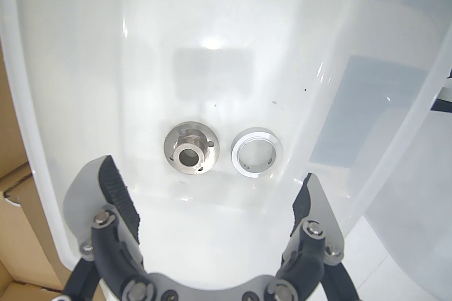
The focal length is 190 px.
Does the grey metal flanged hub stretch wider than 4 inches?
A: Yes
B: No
B: No

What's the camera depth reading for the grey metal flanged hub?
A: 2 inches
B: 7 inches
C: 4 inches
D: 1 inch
B: 7 inches

